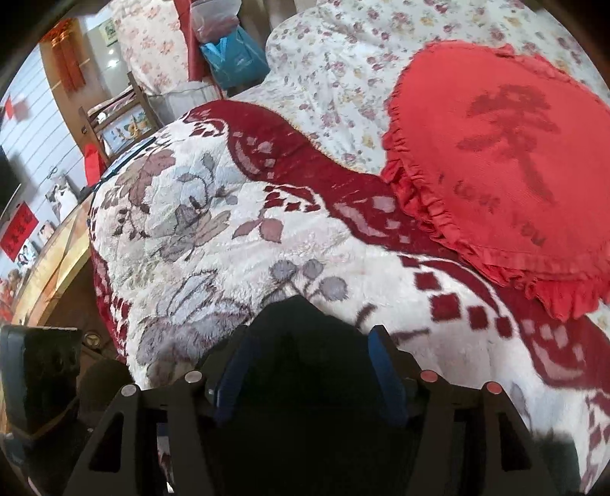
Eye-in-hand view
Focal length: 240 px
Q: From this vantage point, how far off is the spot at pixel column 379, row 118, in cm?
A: 33.3 cm
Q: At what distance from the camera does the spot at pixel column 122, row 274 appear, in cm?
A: 29.9 cm
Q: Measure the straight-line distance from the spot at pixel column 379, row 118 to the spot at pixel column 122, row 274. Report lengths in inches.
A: 20.1 in
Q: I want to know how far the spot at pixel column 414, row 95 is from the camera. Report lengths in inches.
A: 8.1 in
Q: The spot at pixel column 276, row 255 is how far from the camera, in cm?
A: 22.6 cm
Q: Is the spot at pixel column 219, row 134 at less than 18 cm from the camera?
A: No
